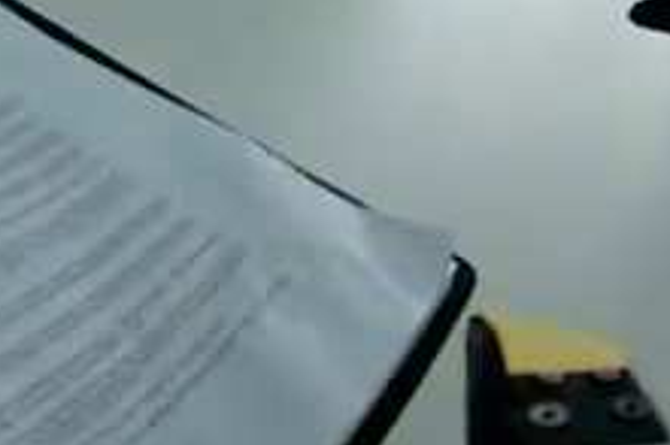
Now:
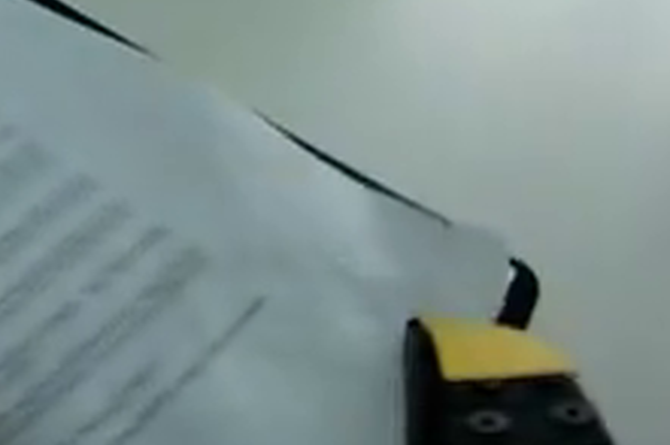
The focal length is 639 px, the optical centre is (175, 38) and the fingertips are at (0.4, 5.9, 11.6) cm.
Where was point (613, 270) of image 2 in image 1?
[557, 272]
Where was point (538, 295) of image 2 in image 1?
[474, 285]
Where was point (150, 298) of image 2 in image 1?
[195, 301]
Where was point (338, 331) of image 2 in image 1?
[326, 314]
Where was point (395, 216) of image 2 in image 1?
[377, 230]
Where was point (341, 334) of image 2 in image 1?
[328, 316]
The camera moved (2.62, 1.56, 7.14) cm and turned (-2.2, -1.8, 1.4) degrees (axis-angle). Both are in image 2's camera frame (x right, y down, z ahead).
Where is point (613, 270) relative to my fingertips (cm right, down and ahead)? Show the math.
Same point in image 1: (557, 272)
Lens distortion: too large to triangulate
Estimated depth: about 15.0 cm
Right of the camera: about 13.2 cm
Down from the camera: about 7.0 cm
From the fingertips = (right, down, depth) - fingertips = (13.2, 7.0, 15.0) - (0.4, 5.9, 11.6) = (12.8, 1.1, 3.4) cm
If I closed now, would that point be between the fingertips? no
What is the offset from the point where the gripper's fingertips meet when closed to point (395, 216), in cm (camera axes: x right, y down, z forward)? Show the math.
Same point in image 1: (377, 230)
Lens distortion: too large to triangulate
Estimated depth: about 15.6 cm
Right of the camera: about 5.8 cm
Down from the camera: about 4.7 cm
From the fingertips = (right, down, depth) - fingertips = (5.8, 4.7, 15.6) - (0.4, 5.9, 11.6) = (5.4, -1.2, 4.0) cm
If I closed now, would that point be between the fingertips? no
